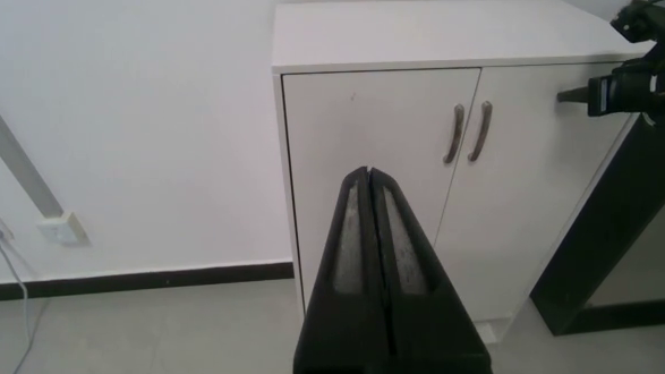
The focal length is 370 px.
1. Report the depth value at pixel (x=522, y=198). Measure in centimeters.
57.2 centimeters
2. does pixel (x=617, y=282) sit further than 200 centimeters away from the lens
No
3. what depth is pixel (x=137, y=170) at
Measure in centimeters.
77.1 centimeters
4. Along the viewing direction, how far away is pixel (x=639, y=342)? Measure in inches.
36.4 inches
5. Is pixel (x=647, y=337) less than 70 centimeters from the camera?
No
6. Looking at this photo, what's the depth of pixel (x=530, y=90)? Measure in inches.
17.7 inches
